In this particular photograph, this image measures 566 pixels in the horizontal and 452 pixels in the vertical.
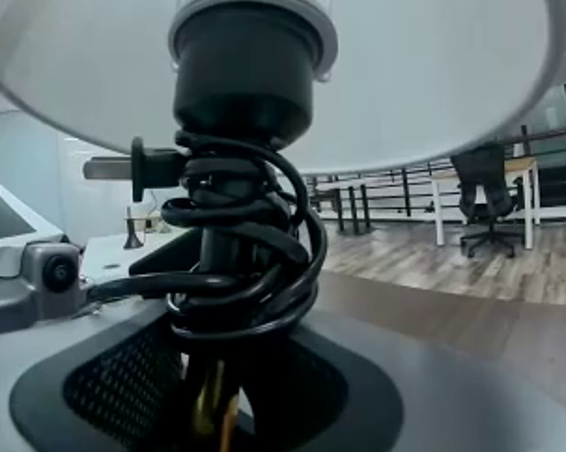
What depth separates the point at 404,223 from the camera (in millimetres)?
3886

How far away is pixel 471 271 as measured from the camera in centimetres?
201.6

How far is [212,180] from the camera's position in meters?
0.087

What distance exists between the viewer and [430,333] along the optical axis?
1.256 ft

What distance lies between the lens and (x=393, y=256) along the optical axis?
8.937 feet

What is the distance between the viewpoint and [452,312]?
1.376 feet

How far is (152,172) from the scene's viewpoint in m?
0.090

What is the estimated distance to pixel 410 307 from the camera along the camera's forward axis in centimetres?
46.5

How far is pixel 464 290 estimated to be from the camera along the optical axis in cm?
181.1
